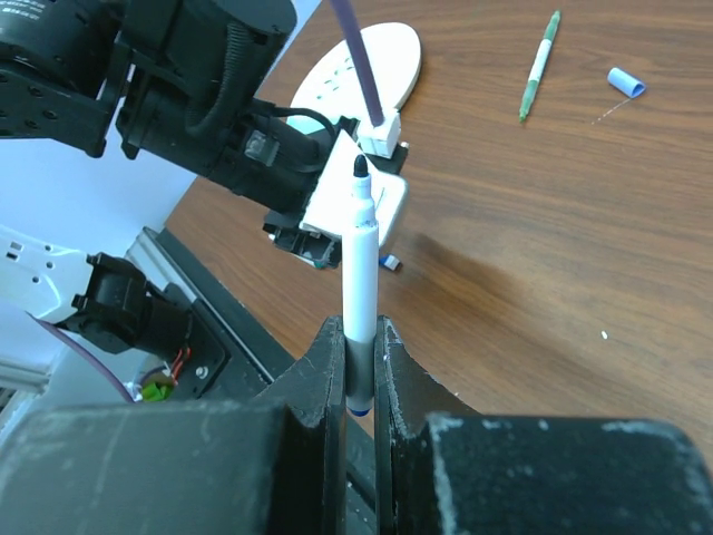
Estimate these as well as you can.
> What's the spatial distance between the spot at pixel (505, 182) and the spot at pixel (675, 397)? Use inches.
I get 8.2 inches.
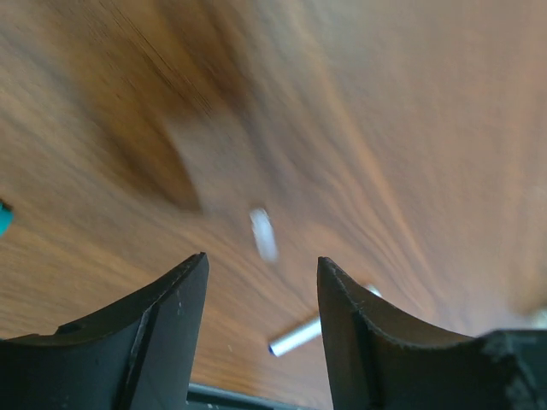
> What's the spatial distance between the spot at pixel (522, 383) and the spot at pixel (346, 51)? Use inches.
I get 4.3 inches.
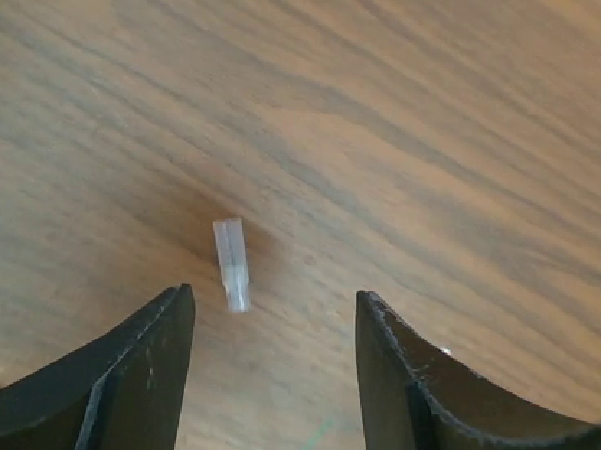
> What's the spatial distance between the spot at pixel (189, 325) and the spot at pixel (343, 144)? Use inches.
I get 3.7 inches.
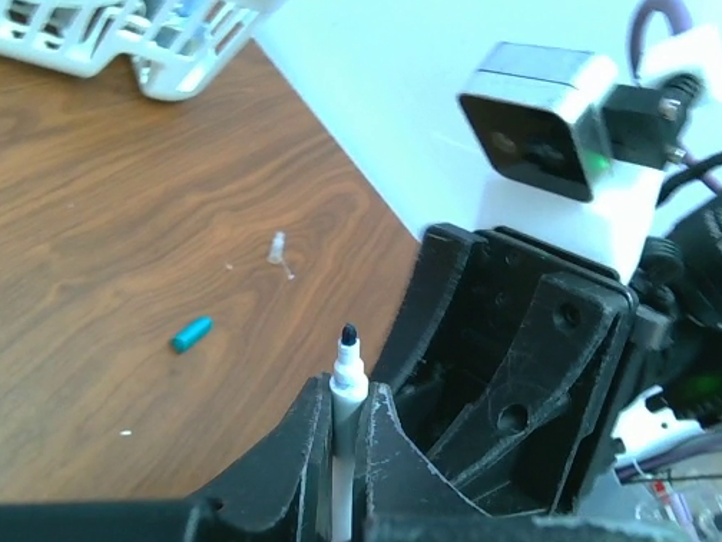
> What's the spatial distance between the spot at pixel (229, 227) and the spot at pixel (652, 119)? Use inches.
I get 15.0 inches.
